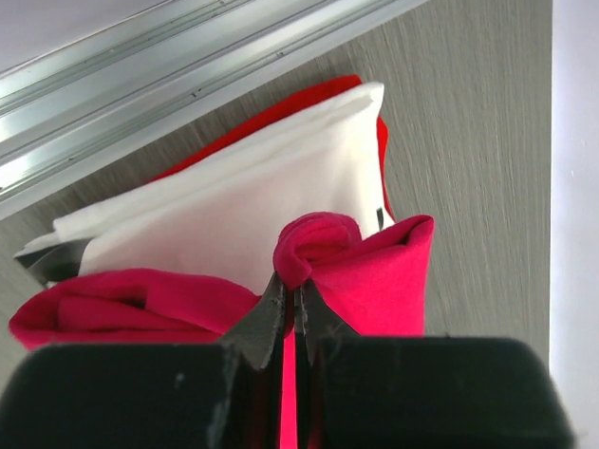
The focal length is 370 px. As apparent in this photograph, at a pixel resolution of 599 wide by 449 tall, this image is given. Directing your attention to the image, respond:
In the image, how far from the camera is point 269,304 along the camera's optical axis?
0.100 metres

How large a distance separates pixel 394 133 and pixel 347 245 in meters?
0.179

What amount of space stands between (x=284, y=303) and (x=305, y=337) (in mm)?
29

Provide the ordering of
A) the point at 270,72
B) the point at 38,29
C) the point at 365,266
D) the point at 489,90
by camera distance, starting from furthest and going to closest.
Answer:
the point at 489,90, the point at 270,72, the point at 38,29, the point at 365,266

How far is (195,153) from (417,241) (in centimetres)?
14.9

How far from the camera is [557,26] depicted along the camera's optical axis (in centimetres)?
33.9

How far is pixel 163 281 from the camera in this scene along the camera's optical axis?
0.179 m

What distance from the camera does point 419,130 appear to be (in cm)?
31.9

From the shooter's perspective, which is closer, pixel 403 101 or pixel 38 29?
pixel 38 29

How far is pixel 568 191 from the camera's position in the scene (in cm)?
42.5

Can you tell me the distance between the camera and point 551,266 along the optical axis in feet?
1.679

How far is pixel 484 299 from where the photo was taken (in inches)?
18.56

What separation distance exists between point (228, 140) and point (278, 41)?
71 mm

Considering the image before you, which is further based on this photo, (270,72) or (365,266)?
(270,72)

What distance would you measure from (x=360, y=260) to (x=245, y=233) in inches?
3.73

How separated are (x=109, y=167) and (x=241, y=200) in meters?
0.083

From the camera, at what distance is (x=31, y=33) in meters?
0.184

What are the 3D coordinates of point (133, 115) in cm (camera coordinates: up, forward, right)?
(6.4, 21.7, -9.7)

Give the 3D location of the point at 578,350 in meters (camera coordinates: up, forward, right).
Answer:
(-0.192, 0.560, 0.425)

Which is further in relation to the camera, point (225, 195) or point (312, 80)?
point (312, 80)

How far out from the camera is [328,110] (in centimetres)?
22.7

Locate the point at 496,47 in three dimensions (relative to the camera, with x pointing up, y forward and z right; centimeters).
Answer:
(15.4, 32.1, 17.2)

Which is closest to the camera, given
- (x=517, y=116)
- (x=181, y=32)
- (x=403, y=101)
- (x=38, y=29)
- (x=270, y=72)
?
(x=38, y=29)
